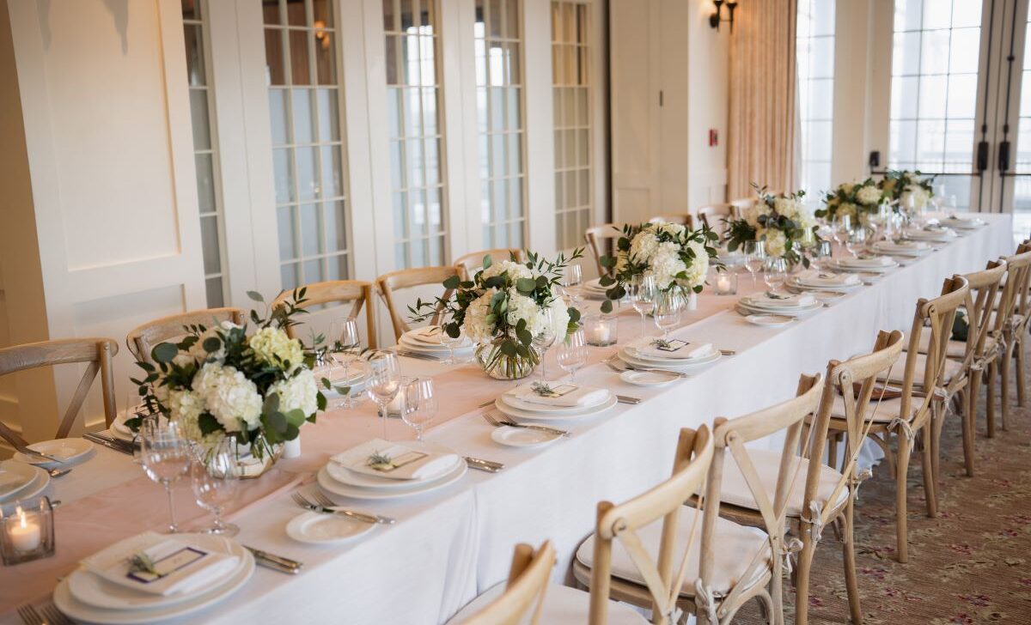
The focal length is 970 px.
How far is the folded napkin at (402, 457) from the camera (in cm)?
216.8
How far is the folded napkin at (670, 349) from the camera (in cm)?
310.4
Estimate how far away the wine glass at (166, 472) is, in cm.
187.3
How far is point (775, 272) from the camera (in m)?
4.174
